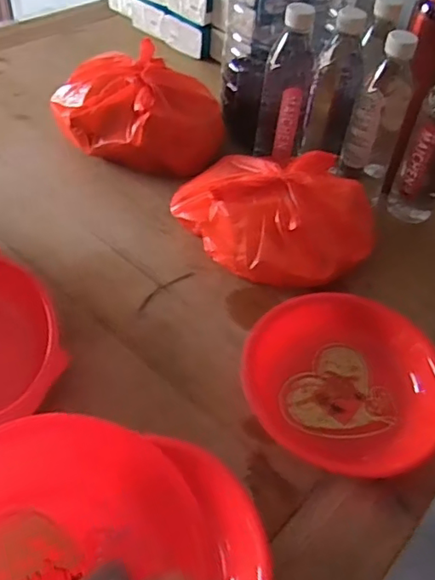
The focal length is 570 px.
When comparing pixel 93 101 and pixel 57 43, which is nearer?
pixel 93 101

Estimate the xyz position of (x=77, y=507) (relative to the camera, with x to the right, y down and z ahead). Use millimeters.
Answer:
(-88, 136, 370)

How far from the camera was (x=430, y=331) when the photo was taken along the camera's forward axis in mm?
637

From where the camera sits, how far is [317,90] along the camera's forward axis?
67.2cm

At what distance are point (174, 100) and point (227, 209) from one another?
182 millimetres

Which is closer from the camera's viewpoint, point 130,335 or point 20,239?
point 130,335

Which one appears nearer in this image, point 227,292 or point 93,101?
point 227,292

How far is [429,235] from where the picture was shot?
0.714 meters

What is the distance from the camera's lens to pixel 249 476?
1.670 ft

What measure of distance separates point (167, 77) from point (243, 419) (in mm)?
439

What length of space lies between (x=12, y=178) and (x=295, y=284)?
380 mm

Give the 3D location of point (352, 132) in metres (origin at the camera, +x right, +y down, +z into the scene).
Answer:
(0.182, -0.213, 0.754)

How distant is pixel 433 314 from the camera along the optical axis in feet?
2.116

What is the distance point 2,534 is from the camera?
34.0cm

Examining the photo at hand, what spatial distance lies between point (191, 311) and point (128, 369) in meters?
0.091

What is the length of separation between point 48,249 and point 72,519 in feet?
1.167

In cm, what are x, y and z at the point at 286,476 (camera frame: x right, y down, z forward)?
(6.1, 16.4, 51.1)

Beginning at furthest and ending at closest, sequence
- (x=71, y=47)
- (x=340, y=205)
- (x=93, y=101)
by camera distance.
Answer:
(x=71, y=47)
(x=93, y=101)
(x=340, y=205)

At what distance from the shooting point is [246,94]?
0.738 meters

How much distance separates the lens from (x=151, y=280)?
2.076 ft

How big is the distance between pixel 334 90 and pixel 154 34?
1.536 ft

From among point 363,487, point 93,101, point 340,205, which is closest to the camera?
point 363,487

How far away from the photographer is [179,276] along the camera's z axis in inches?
25.13
